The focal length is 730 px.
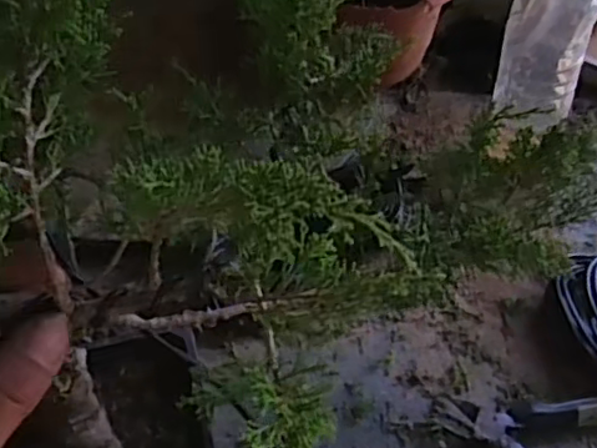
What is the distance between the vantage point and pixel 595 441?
1.419 ft

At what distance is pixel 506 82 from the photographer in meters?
0.532

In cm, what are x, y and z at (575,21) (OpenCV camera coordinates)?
(18.4, -13.3, 47.5)

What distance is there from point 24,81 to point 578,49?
0.399 meters

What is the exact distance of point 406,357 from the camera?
18.81 inches

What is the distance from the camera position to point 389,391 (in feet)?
1.511

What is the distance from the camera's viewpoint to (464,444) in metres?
0.429

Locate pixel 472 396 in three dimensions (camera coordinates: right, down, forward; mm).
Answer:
(111, 109, 457)

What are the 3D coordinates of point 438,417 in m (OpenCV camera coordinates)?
(0.087, 0.119, 0.445)

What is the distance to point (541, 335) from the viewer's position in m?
0.477

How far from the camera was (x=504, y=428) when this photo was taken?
1.391 ft

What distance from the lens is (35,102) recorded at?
243 millimetres

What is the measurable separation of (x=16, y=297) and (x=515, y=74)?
0.380 metres

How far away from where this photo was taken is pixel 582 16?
47.5 centimetres
